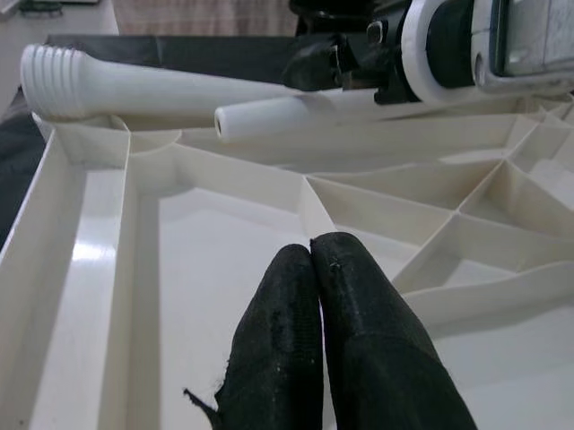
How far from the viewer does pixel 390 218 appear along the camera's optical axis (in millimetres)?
245

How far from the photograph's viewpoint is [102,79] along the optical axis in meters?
0.271

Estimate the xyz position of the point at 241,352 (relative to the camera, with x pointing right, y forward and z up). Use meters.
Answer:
(-0.009, 0.066, -0.025)

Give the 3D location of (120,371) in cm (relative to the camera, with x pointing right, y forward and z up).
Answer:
(-7.4, 15.9, -6.8)

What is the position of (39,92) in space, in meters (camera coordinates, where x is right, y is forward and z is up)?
(-0.179, 0.259, 0.087)

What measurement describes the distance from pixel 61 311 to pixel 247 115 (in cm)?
16.8

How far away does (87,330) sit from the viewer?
0.585 ft

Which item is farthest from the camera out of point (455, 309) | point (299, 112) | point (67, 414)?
point (299, 112)

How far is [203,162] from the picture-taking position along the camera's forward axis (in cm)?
27.1

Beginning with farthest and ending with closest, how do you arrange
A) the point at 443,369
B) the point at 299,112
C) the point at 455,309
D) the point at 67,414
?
the point at 299,112, the point at 455,309, the point at 67,414, the point at 443,369

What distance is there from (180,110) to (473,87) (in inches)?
8.25

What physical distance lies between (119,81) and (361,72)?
181 millimetres

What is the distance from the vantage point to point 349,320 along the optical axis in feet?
0.212

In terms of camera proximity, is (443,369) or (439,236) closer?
(443,369)

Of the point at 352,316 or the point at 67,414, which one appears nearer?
the point at 352,316

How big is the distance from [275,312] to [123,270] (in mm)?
152

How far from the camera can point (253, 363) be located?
6.2 cm

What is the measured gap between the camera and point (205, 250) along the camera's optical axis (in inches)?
9.25

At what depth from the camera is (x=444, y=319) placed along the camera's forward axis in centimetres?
20.5

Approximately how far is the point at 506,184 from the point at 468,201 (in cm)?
4.6

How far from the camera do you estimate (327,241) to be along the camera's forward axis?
0.087 meters

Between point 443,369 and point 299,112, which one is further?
point 299,112

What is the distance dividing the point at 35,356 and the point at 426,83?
0.239 meters
